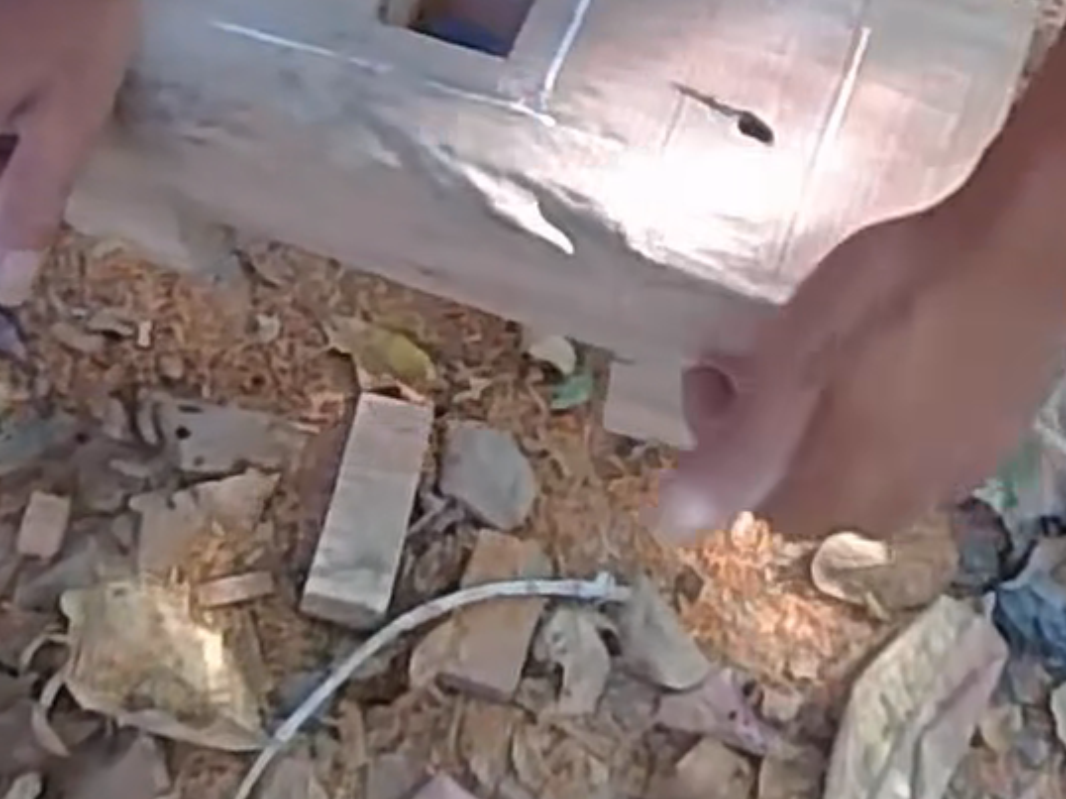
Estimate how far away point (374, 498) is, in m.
0.91
